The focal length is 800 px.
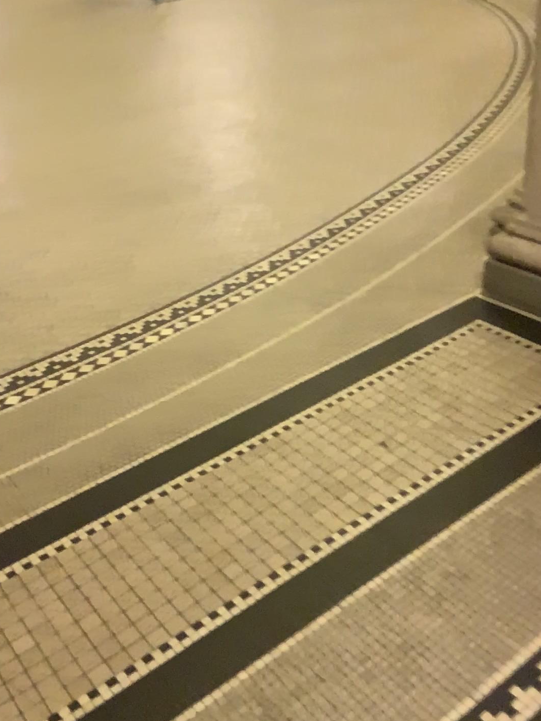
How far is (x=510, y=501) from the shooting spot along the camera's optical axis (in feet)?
6.16

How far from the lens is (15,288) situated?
318 cm

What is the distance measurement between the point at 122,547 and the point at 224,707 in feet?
1.69

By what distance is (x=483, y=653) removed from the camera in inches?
59.8

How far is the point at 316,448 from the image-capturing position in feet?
6.98

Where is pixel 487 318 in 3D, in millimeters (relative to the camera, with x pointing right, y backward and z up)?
(722, -2653, 139)

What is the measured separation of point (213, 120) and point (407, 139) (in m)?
1.31

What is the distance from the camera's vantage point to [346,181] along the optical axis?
154 inches

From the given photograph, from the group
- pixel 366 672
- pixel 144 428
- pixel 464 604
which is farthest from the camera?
pixel 144 428

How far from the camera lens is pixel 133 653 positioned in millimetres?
1598

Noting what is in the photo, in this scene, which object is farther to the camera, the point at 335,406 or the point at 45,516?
the point at 335,406

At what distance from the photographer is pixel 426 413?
7.26 ft

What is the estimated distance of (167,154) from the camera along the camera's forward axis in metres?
4.52

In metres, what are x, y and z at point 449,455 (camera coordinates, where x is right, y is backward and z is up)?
(0.46, -2.04, -0.24)

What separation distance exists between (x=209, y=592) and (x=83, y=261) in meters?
1.98

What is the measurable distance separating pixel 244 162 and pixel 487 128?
54.2 inches

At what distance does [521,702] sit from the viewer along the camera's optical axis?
1421 millimetres

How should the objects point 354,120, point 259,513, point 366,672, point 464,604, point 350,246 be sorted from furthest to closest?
point 354,120 > point 350,246 > point 259,513 > point 464,604 > point 366,672

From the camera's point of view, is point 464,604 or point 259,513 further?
point 259,513

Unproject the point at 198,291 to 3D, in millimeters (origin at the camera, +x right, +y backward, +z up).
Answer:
(-270, -3001, 256)

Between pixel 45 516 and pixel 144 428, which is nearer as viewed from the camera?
pixel 45 516

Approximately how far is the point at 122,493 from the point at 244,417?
423 mm

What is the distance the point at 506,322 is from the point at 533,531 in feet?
3.27
